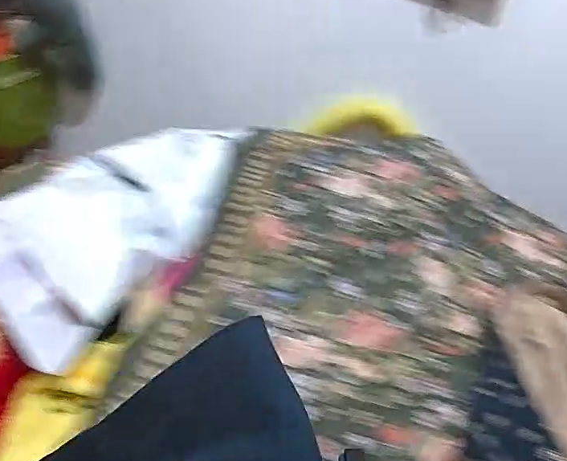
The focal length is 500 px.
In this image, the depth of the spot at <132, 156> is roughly 26.6 inches.
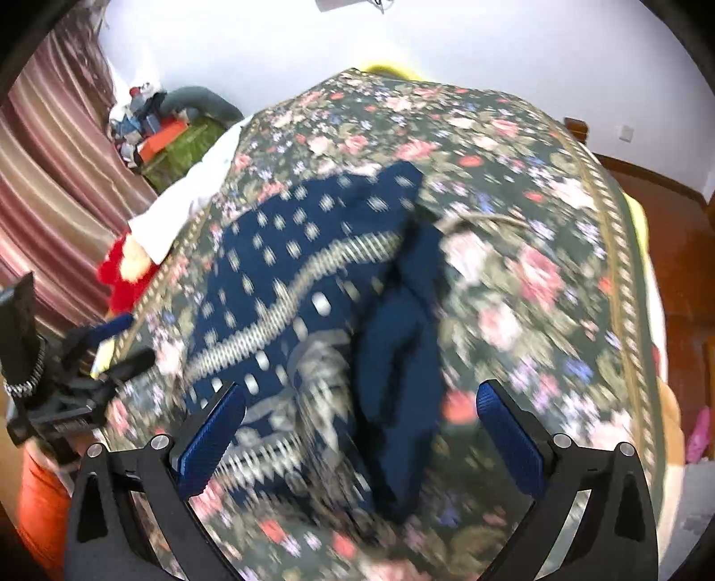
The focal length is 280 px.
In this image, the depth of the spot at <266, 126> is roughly 21.1 inches.
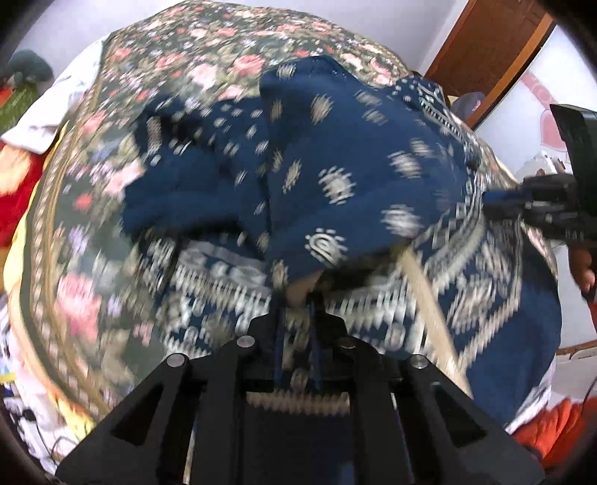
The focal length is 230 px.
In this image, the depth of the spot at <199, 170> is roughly 8.2 inches.
